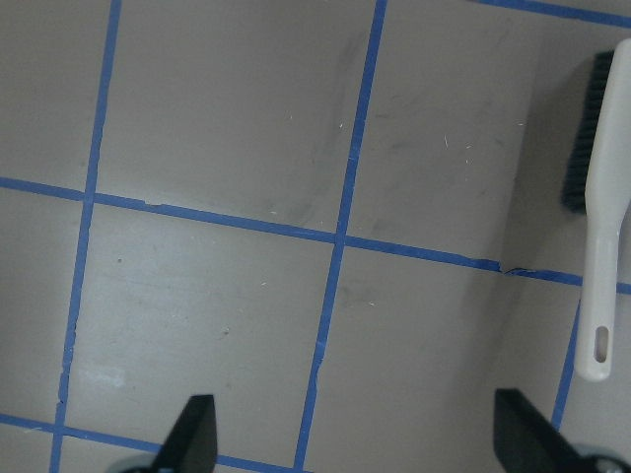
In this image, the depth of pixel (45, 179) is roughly 17 inches.
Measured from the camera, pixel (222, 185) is 17 inches away.
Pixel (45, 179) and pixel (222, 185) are 7 inches apart.
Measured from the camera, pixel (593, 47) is 16 inches away.
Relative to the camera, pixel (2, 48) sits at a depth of 17 inches.
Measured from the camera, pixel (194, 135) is 17 inches away.
